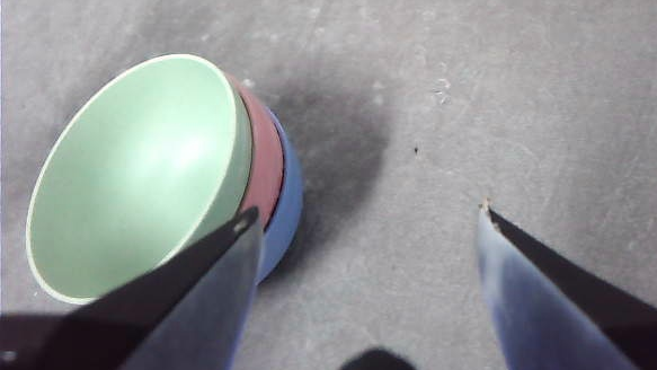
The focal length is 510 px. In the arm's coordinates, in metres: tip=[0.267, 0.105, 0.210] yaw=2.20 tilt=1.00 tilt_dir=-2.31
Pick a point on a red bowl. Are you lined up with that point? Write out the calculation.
Red bowl: at (264, 164)
Spot straight below the gripper: (466, 357)
Gap right in the image ≈ -0.090 m
Gap up in the image ≈ 0.084 m
Image right, in the arm's axes = (cos(yaw), sin(yaw)) = (cos(2.20), sin(2.20)) = (-0.589, 0.808)
Image up, in the arm's axes = (-sin(yaw), cos(yaw)) = (-0.808, -0.589)
Move = gap right · image right + gap up · image up = -0.090 · (-0.589, 0.808) + 0.084 · (-0.808, -0.589) = (-0.015, -0.122) m
New position = tip + move = (0.267, 0.105) + (-0.015, -0.122) = (0.252, -0.017) m
Length of the move = √((-0.015)² + (-0.122)²) = 0.123 m
Lined up (within 0.02 m)? 0.123 ≥ 0.02, so no
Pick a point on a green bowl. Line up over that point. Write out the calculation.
Green bowl: at (134, 173)
Spot straight below the gripper: (466, 357)
Gap right in the image ≈ -0.209 m
Gap up in the image ≈ 0.114 m
Image right, in the arm's axes = (cos(yaw), sin(yaw)) = (cos(2.20), sin(2.20)) = (-0.589, 0.808)
Image up, in the arm's axes = (-sin(yaw), cos(yaw)) = (-0.808, -0.589)
Move = gap right · image right + gap up · image up = -0.209 · (-0.589, 0.808) + 0.114 · (-0.808, -0.589) = (0.031, -0.236) m
New position = tip + move = (0.267, 0.105) + (0.031, -0.236) = (0.298, -0.131) m
Length of the move = √(0.031² + (-0.236)²) = 0.238 m
Lined up before moving (within 0.02 m)? 0.238 ≥ 0.02, so no
